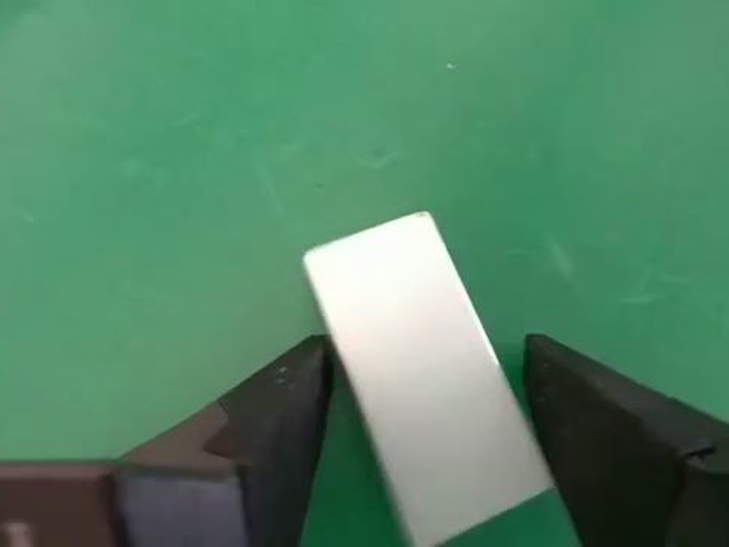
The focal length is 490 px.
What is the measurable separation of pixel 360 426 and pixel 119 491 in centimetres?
7.1

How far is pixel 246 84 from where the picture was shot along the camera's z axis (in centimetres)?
12.9

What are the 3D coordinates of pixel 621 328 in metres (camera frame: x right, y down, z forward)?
(0.060, 0.013, 0.113)

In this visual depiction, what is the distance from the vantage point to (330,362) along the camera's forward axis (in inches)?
4.19

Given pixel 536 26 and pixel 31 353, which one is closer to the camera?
pixel 31 353

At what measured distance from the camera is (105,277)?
11.2 centimetres

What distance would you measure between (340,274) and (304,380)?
0.075ft

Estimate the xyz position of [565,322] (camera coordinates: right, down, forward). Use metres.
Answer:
(0.047, 0.011, 0.113)

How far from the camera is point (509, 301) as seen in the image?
0.11m

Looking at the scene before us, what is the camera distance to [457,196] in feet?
0.40

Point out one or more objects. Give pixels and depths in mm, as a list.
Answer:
- green felt table [116,181]: 119 mm
- pale mint green rectangular block [429,373]: 95 mm

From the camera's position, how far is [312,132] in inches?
4.95

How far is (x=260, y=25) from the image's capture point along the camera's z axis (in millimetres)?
136

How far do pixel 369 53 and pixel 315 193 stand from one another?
45 mm

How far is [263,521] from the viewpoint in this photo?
0.225 ft

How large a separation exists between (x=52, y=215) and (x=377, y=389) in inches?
3.40

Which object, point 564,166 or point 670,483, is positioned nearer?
point 670,483

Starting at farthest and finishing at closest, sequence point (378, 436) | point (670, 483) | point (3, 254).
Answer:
1. point (3, 254)
2. point (378, 436)
3. point (670, 483)
